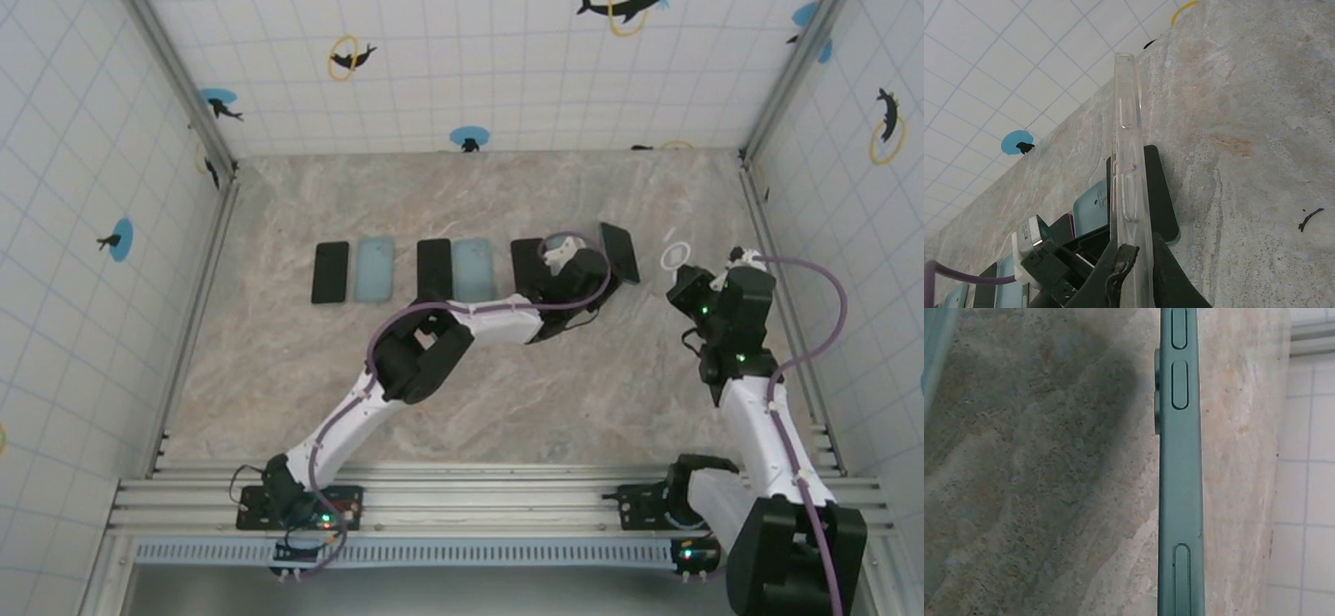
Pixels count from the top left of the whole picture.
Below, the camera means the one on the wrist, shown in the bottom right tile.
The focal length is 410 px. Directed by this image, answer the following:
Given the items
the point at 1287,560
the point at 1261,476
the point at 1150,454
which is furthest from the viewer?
the point at 1287,560

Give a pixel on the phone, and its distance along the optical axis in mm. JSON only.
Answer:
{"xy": [1180, 458], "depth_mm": 82}

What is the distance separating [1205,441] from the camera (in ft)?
0.735

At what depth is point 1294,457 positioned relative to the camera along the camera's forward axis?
467 millimetres

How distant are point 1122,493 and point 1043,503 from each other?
1.61 inches

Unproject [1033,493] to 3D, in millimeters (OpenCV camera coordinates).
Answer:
(-26, 9, 113)

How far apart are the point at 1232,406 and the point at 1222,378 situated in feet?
0.081

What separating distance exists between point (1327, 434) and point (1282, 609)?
8.14 inches

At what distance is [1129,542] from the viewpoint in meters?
0.155

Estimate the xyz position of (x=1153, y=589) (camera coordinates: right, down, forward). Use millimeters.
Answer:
(10, 54, 170)

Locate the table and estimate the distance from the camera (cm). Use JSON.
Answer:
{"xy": [1030, 510], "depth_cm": 11.2}

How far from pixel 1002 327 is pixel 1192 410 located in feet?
0.174

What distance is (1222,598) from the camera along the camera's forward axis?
0.817 ft

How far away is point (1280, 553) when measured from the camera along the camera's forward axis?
1.419 feet

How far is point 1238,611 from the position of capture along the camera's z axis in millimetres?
279

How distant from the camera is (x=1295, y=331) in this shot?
0.492 meters

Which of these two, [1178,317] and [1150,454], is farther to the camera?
[1150,454]

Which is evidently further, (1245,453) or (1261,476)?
(1261,476)

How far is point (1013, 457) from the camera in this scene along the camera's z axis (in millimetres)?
108
